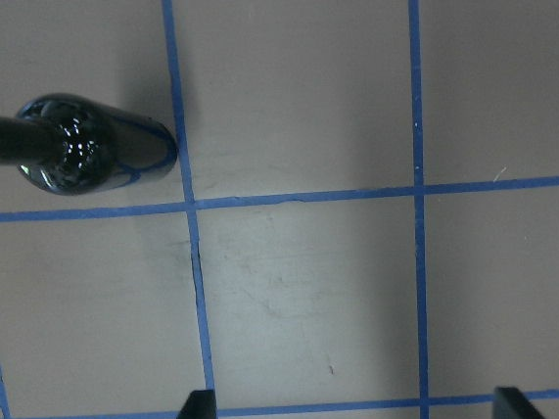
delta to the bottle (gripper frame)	0.174 metres to the left, 0.102 metres up, 0.151 metres forward
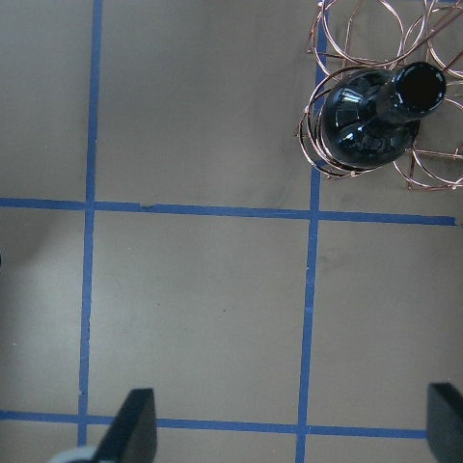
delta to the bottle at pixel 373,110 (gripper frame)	0.064 metres to the right, 0.120 metres up, 0.140 metres forward
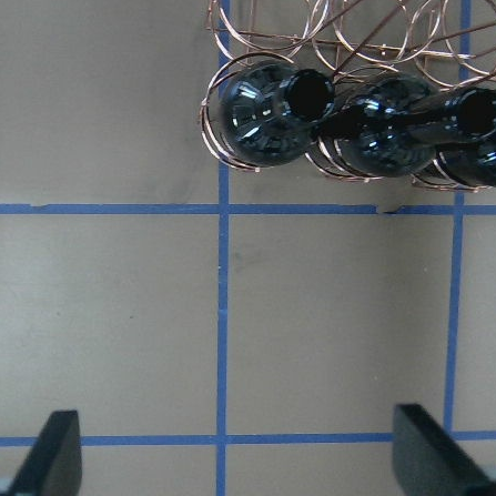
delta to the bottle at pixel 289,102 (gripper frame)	0.034 metres to the right, 0.109 metres up, 0.105 metres forward
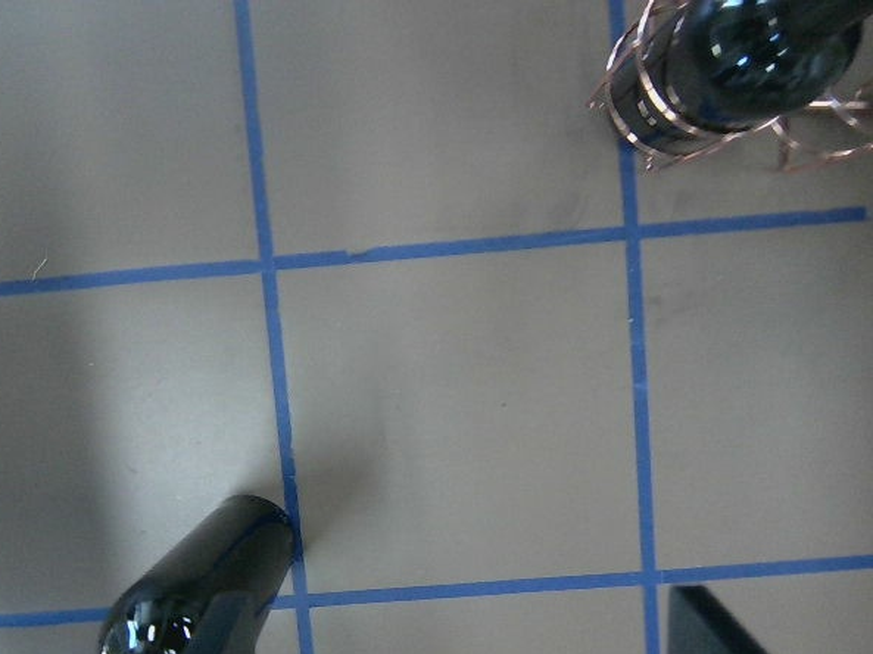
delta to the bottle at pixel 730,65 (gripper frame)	0.124 metres to the right, 0.163 metres up, 0.145 metres forward
